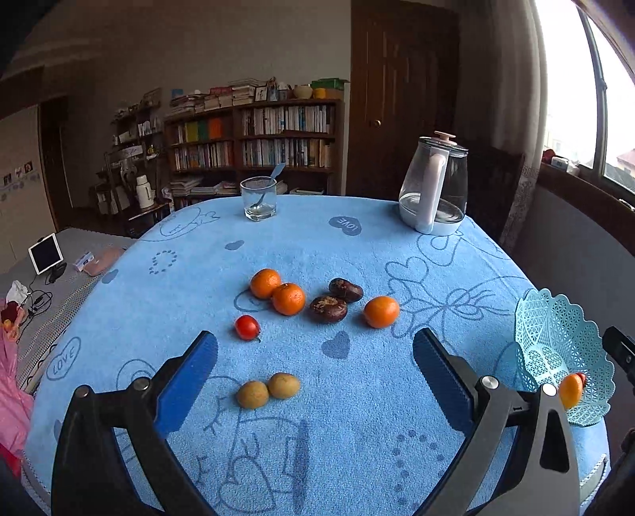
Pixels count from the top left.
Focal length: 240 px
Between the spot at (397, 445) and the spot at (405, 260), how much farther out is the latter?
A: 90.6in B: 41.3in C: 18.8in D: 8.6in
D
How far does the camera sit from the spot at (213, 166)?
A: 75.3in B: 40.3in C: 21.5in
A
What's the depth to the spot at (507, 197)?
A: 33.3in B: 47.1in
A
